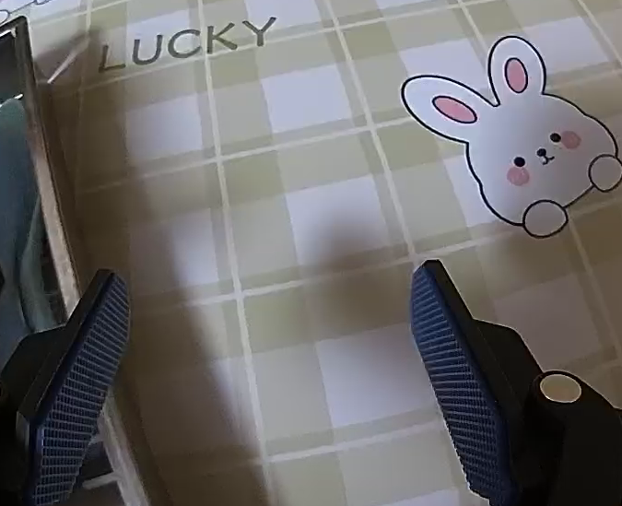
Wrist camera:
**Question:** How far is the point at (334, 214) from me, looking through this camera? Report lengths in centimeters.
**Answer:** 22.1cm

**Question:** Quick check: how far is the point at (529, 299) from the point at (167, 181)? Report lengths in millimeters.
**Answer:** 153mm

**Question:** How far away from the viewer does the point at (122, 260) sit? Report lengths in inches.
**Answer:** 8.7in

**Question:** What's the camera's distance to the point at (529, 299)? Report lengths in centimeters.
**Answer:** 20.0cm

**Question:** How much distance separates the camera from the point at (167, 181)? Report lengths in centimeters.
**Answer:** 23.4cm

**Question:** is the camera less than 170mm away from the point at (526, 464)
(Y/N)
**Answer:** Y

